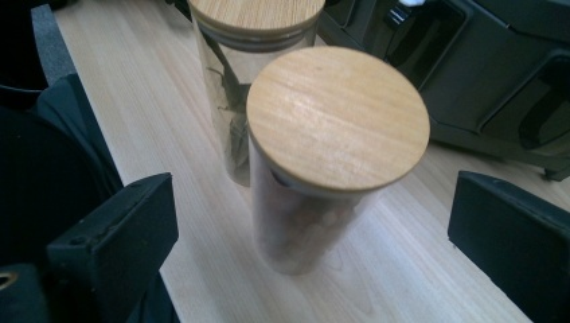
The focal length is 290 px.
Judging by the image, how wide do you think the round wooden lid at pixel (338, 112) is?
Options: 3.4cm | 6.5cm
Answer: 6.5cm
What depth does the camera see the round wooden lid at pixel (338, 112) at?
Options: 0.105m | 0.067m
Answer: 0.105m
